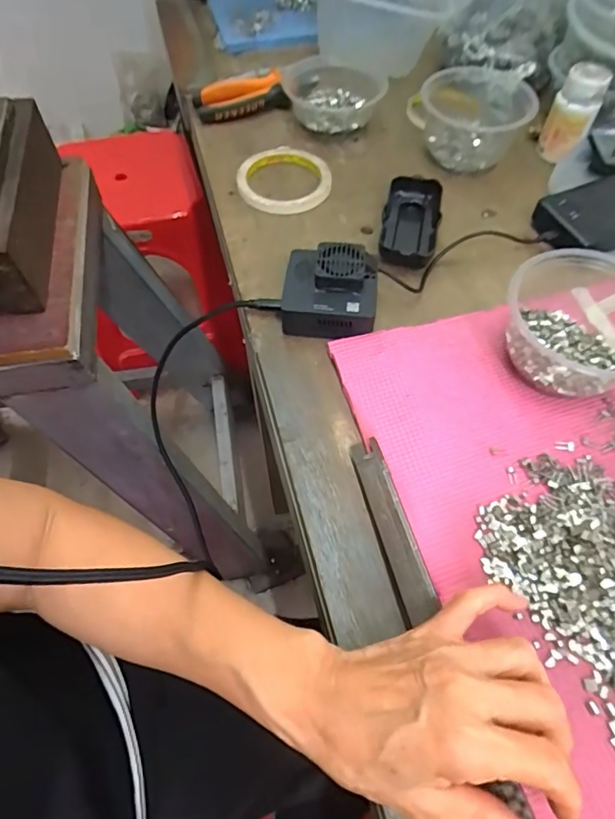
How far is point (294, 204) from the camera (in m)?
0.518
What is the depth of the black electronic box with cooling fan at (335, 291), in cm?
42.3
